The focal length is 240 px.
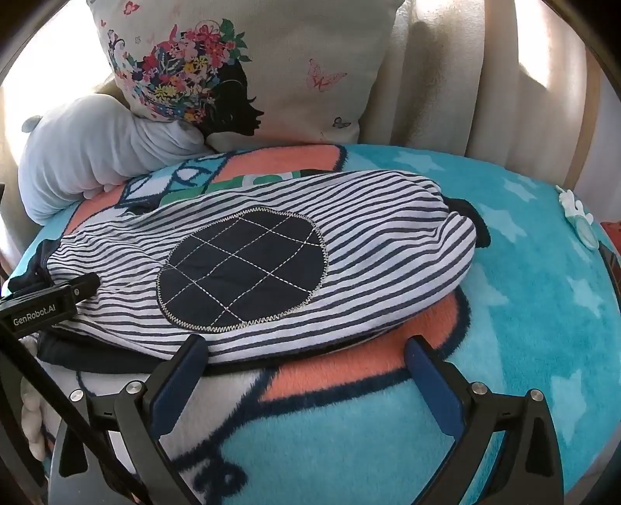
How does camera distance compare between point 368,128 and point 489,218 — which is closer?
point 489,218

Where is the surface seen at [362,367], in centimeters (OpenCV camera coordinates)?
(2.5, 4.5, 9.8)

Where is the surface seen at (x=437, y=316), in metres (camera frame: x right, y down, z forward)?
(0.070, 0.026, 0.111)

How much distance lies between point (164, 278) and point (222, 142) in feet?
0.63

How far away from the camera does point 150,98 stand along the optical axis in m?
0.18

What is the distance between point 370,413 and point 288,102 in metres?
0.26

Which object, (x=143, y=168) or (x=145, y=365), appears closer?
(x=145, y=365)

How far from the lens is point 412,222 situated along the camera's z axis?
0.12m

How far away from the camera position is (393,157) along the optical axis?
0.23 meters

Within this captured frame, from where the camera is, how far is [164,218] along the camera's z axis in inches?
6.53

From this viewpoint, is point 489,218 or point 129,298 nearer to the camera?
point 129,298

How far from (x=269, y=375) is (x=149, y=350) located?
6.4 cm

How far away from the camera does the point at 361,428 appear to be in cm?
8.0

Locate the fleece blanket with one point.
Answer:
(523, 272)

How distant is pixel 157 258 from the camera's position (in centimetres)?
14.8

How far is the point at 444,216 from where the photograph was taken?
120 mm

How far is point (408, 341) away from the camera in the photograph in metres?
0.10

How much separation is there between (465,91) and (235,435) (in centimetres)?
38.3
